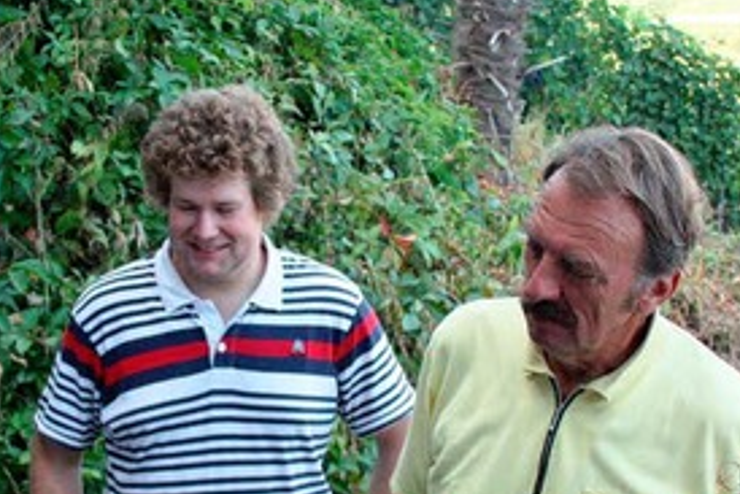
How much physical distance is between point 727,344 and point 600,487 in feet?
19.6

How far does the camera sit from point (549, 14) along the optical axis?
1265cm

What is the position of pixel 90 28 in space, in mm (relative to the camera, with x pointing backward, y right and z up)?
(-5120, -1122, 878)

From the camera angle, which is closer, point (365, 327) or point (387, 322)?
point (365, 327)

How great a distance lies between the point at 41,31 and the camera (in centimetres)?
513

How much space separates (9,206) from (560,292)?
2.72 m

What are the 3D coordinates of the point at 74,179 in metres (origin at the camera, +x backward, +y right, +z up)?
(-4.67, -1.09, 0.25)

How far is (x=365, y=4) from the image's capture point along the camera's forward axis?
387 inches

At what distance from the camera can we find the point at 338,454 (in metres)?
4.40

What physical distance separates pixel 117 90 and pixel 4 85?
439 mm

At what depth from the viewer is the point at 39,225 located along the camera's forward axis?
181 inches

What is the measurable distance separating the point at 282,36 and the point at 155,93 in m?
1.14

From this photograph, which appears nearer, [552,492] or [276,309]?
[552,492]

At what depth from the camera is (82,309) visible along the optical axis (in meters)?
2.93

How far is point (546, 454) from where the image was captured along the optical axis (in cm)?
251

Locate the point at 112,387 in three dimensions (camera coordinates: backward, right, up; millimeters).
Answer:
(-2874, -589, -320)

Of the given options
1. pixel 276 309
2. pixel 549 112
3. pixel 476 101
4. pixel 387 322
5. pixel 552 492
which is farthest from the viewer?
pixel 549 112

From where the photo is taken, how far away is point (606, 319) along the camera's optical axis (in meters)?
2.48

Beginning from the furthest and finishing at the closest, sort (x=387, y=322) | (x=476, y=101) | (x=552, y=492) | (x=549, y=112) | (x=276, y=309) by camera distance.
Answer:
1. (x=549, y=112)
2. (x=476, y=101)
3. (x=387, y=322)
4. (x=276, y=309)
5. (x=552, y=492)

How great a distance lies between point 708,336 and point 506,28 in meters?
2.46

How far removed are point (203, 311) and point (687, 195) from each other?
1067mm

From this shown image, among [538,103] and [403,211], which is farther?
[538,103]

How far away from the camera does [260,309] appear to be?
293 centimetres
